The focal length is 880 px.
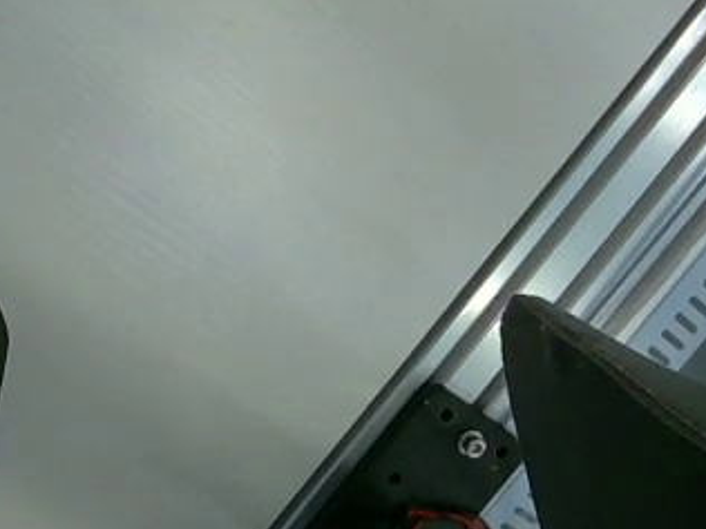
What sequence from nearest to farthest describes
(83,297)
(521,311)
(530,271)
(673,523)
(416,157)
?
(673,523) → (521,311) → (83,297) → (416,157) → (530,271)

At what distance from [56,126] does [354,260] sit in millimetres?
144

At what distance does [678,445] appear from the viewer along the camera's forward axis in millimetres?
93

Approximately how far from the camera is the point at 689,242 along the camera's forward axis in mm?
457

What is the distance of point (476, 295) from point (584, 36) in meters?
0.128

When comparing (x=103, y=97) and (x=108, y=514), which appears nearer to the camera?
(x=103, y=97)

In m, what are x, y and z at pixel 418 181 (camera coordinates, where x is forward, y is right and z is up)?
(0.396, 0.029, 0.037)

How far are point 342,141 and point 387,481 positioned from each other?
17.3cm

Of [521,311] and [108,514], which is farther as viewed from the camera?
[108,514]

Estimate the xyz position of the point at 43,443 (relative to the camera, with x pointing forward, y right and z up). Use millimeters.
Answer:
(376, -136, -79)

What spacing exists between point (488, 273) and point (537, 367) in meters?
0.293

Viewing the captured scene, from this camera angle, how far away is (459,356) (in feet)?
1.433

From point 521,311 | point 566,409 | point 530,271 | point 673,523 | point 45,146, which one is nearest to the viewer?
point 673,523

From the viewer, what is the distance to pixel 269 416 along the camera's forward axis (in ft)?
1.349

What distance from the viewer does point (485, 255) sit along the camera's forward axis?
1.386 ft

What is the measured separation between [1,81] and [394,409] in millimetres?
238

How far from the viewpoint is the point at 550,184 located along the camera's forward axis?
1.383 feet

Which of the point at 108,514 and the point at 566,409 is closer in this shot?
the point at 566,409

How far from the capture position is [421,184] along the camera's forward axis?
0.397 metres

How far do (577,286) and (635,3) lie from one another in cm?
13.7

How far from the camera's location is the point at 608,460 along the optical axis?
0.110 metres

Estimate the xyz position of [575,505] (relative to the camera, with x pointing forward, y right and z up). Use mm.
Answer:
(122, 29, -32)

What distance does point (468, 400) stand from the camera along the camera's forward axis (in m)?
0.447
